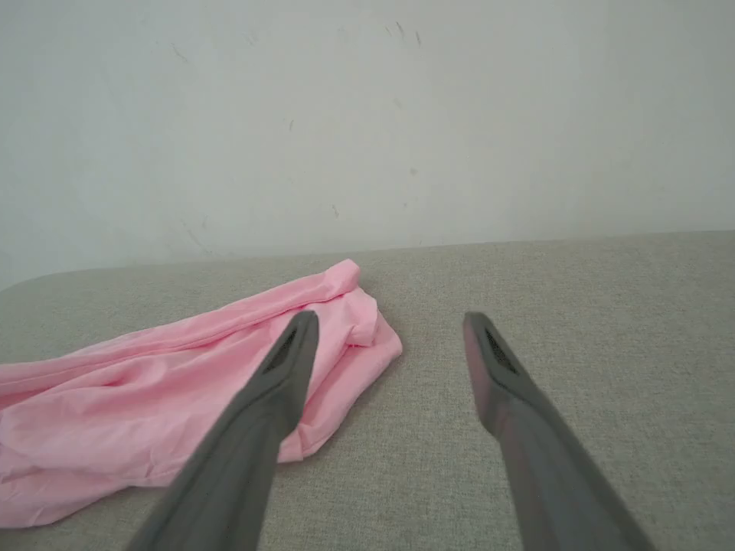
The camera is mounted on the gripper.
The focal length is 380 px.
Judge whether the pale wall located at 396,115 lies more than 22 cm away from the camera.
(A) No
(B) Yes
(B) Yes
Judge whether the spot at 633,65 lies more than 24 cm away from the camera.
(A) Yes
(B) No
(A) Yes
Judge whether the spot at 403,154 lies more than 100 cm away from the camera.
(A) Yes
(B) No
(B) No
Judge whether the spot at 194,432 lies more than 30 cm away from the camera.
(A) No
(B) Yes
(A) No
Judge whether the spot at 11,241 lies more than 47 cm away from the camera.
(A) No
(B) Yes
(B) Yes
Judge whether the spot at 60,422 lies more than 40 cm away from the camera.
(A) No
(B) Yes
(A) No
